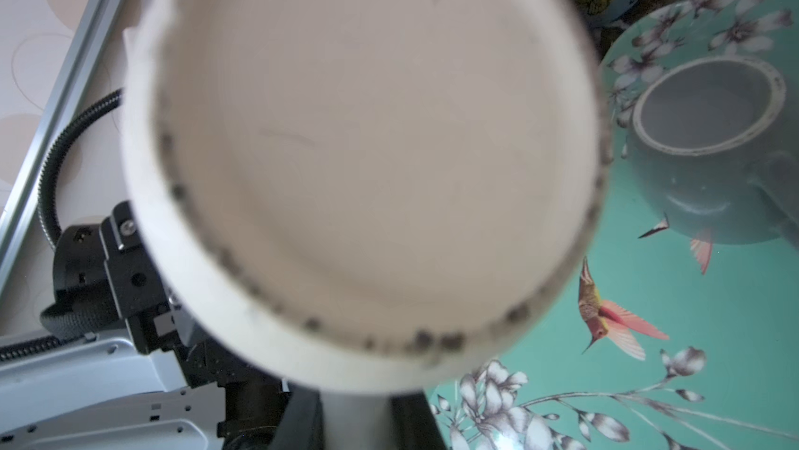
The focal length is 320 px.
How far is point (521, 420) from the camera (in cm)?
26.1
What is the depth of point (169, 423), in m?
0.308
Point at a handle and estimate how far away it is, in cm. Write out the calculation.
Pixel: (355, 439)
Opposite edges: (323, 433), (394, 433)
Size in the image = 394 − 323 = 71 px
True size ≈ 1.4 cm
Depth = focal length × true size / size in the image = 320 × 1.4 / 71 = 6.3 cm
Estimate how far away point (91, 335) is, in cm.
22.9
